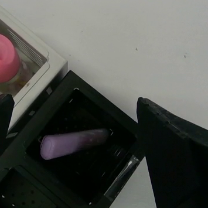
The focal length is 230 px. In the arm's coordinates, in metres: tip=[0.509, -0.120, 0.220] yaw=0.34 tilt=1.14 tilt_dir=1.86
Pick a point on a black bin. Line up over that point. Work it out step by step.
Black bin: at (53, 109)
Going straight down, the gripper lands at: (65, 118)
Gap right in the image ≈ -0.014 m
Gap up in the image ≈ 0.003 m
Image right, in the arm's axes = (cos(yaw), sin(yaw)) = (cos(0.34), sin(0.34)) = (0.943, 0.333)
Image up, in the arm's axes = (-sin(yaw), cos(yaw)) = (-0.333, 0.943)
Move = gap right × image right + gap up × image up = -0.014 × (0.943, 0.333) + 0.003 × (-0.333, 0.943) = (-0.014, -0.002) m
Target = tip + move = (0.509, -0.120) + (-0.014, -0.002) = (0.495, -0.122) m
Distance to move = √((-0.014)² + (-0.002)²) = 0.014 m
Lined up before the move (within 0.02 m)? 0.014 < 0.02, so yes
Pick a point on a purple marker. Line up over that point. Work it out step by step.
Purple marker: at (74, 143)
Going straight down, the gripper lands at: (65, 118)
Gap right in the image ≈ 0.008 m
Gap up in the image ≈ -0.029 m
Image right, in the arm's axes = (cos(yaw), sin(yaw)) = (cos(0.34), sin(0.34)) = (0.943, 0.333)
Image up, in the arm's axes = (-sin(yaw), cos(yaw)) = (-0.333, 0.943)
Move = gap right × image right + gap up × image up = 0.008 × (0.943, 0.333) + (-0.029) × (-0.333, 0.943) = (0.017, -0.025) m
Target = tip + move = (0.509, -0.120) + (0.017, -0.025) = (0.526, -0.145) m
Distance to move = √(0.017² + (-0.025)²) = 0.030 m
Lined up before the move (within 0.02 m)? 0.030 ≥ 0.02, so no
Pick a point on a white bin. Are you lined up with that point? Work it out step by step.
White bin: at (27, 33)
Going straight down, the gripper lands at: (65, 118)
Gap right in the image ≈ -0.044 m
Gap up in the image ≈ 0.077 m
Image right, in the arm's axes = (cos(yaw), sin(yaw)) = (cos(0.34), sin(0.34)) = (0.943, 0.333)
Image up, in the arm's axes = (-sin(yaw), cos(yaw)) = (-0.333, 0.943)
Move = gap right × image right + gap up × image up = -0.044 × (0.943, 0.333) + 0.077 × (-0.333, 0.943) = (-0.067, 0.058) m
Target = tip + move = (0.509, -0.120) + (-0.067, 0.058) = (0.442, -0.062) m
Distance to move = √((-0.067)² + 0.058²) = 0.089 m
Lined up (within 0.02 m)? 0.089 ≥ 0.02, so no
